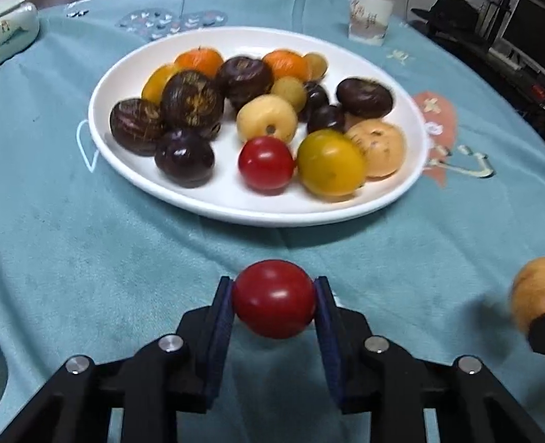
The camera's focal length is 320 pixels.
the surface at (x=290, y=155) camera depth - 17.8 cm
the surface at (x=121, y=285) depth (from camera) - 14.7 cm
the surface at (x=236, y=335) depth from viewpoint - 14.2 cm
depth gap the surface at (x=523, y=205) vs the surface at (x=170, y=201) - 7.9 cm
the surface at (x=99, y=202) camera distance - 17.4 cm
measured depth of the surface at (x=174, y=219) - 16.9 cm
